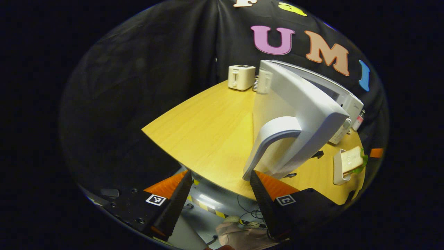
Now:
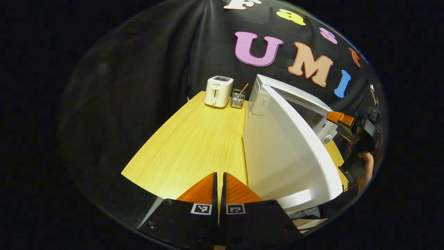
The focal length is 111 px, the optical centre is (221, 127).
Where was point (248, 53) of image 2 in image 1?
[266, 44]
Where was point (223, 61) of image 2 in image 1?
[246, 53]
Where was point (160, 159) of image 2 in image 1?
[175, 120]
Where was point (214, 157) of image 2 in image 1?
[219, 123]
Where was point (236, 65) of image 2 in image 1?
[258, 55]
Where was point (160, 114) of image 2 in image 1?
[189, 95]
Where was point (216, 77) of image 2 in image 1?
[238, 65]
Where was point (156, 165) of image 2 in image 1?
[170, 124]
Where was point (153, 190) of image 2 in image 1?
[158, 140]
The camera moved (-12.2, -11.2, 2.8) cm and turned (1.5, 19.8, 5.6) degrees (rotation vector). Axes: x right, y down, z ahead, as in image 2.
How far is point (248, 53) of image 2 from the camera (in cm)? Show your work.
Match in image 1: (266, 44)
Lens distortion: too large to triangulate
Estimated depth ≈ 58.5 cm
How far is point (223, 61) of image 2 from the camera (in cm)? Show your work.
Match in image 1: (246, 53)
Lens distortion: too large to triangulate
Estimated depth ≈ 67.0 cm
